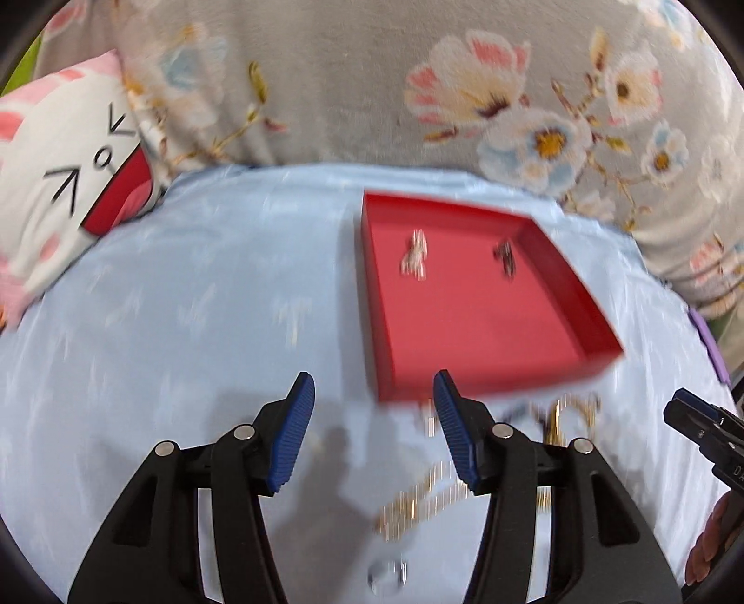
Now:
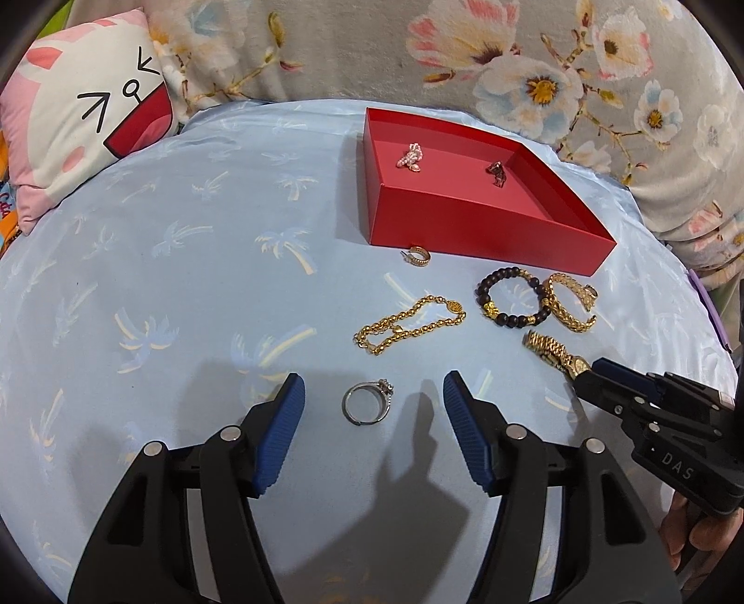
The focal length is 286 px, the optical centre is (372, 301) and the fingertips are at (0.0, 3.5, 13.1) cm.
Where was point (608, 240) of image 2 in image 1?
[617, 353]
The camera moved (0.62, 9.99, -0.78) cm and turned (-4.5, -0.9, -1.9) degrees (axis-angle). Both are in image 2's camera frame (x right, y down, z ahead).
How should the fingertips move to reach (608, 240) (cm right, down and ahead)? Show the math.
In image 1: (617, 353)
Lens distortion: too large to triangulate
Estimated depth ~ 19.6 cm
Right of the camera ~ 22.3 cm
Down from the camera ~ -5.7 cm
From the fingertips = (right, down, depth) - fingertips = (22.3, -5.7, 19.6) - (0.0, 3.5, 13.1) = (22.3, -9.2, 6.5) cm
Between the fingers? no
